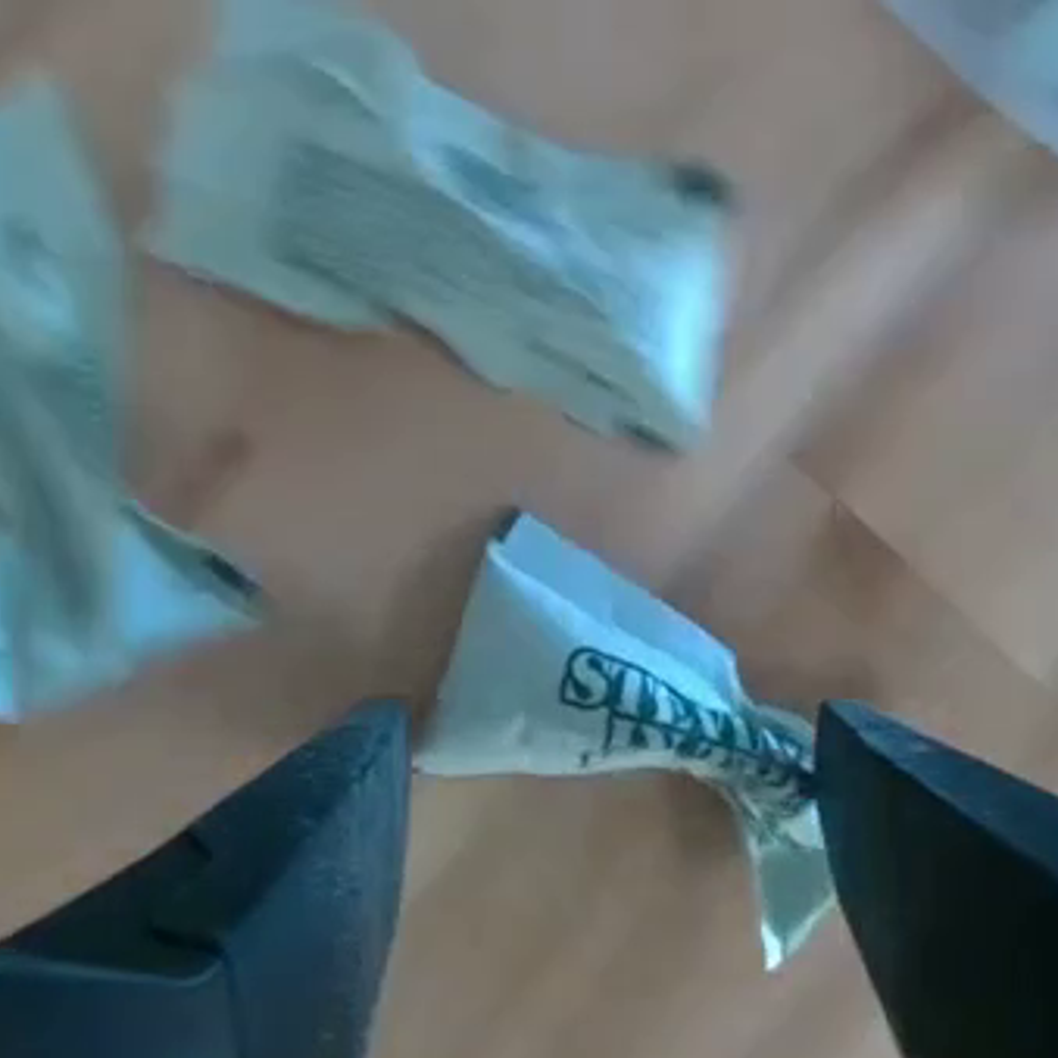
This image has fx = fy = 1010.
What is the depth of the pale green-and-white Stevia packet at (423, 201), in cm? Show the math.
True size ≈ 6.5 cm
Endpoints: (173, 103), (722, 318)
Apparent size = √((722 − 173)² + (318 − 103)²) = 590 px
Depth = focal length × true size ÷ apparent size = 1010 × 6.5 ÷ 590 = 11.1 cm
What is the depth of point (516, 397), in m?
0.11
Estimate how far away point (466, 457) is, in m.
0.11
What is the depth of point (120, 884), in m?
0.07
